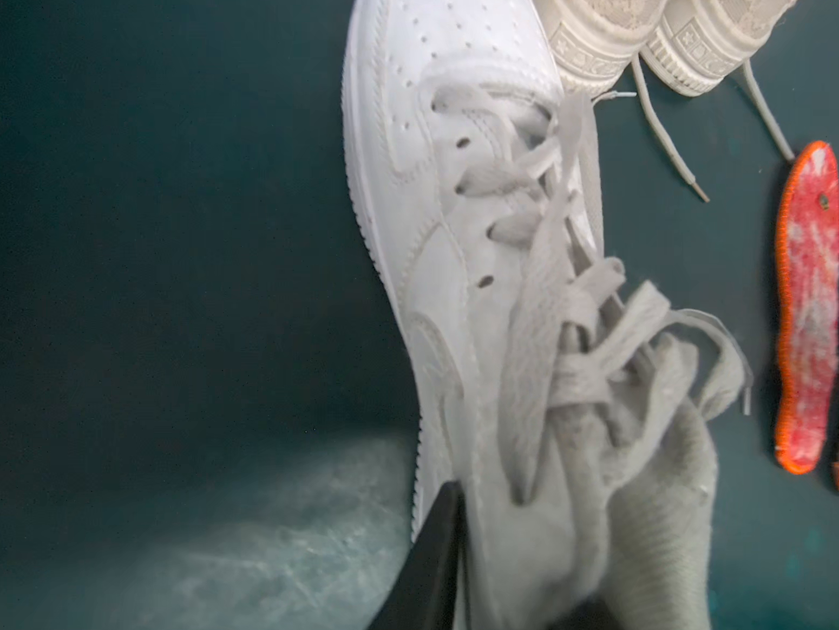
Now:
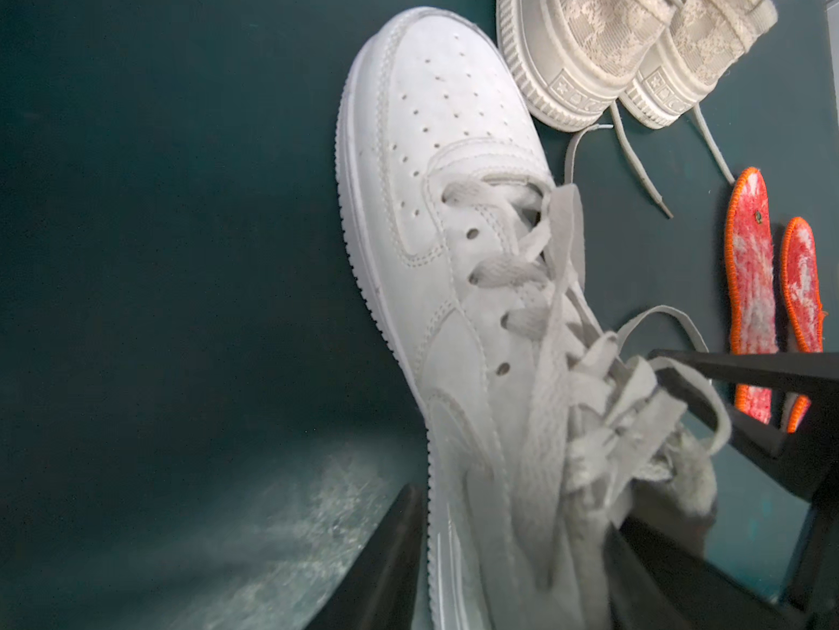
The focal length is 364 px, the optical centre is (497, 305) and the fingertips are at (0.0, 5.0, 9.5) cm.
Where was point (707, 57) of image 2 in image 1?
[753, 1]
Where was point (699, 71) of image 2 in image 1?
[744, 21]
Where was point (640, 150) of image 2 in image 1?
[670, 121]
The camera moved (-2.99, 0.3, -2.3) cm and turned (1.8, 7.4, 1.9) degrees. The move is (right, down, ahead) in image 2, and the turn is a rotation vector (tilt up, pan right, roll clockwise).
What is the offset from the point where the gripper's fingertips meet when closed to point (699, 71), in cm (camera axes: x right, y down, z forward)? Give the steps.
Match in image 1: (744, 21)
Lens distortion: small
Corrected for the turn = (744, 21) rotated by (-1.8, -7.4, -1.9) degrees = (668, 52)
Disparity in x = 668 - 699 = -31 px
Pixels from centre = 668 - 497 = 171 px
Depth = (focal length * move right - pixels from centre * move ahead) / disparity = (364 * (-2.99) - 171 * (-2.3)) / (-31) = (-1088.36 - (-393.3)) / (-31) = -695.06 / (-31) = 22.4 cm
Right of the camera ~ 12.4 cm
Down from the camera ~ -13.5 cm
Offset = (right, down, depth) - fingertips = (12.4, -13.5, 22.4) - (0.0, 5.0, 9.5) = (12.4, -18.5, 12.9) cm
Between the fingers? no
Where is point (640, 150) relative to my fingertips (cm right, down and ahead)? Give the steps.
Match in image 1: (670, 121)
Lens distortion: small
Corrected for the turn = (670, 121) rotated by (-1.8, -7.4, -1.9) degrees = (608, 139)
Disparity in x = 608 - 640 = -32 px
Pixels from centre = 608 - 497 = 111 px
Depth = (focal length * move right - pixels from centre * move ahead) / disparity = (364 * (-2.99) - 111 * (-2.3)) / (-32) = (-1088.36 - (-255.3)) / (-32) = -833.06 / (-32) = 26.0 cm
Right of the camera ~ 10.3 cm
Down from the camera ~ -10.4 cm
Offset = (right, down, depth) - fingertips = (10.3, -10.4, 26.0) - (0.0, 5.0, 9.5) = (10.3, -15.4, 16.5) cm
Between the fingers? no
